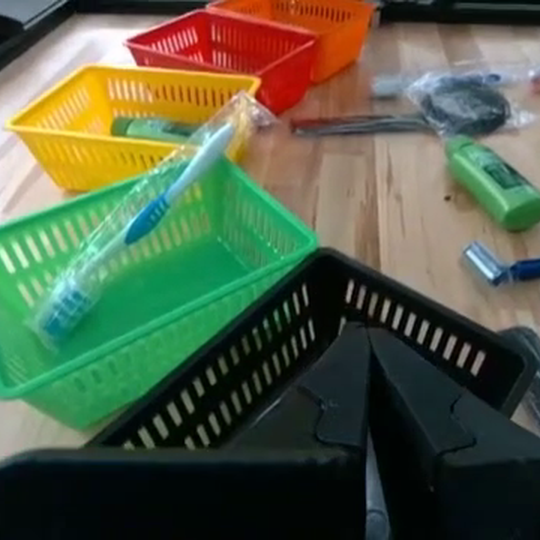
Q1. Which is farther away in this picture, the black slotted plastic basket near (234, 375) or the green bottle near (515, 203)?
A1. green bottle

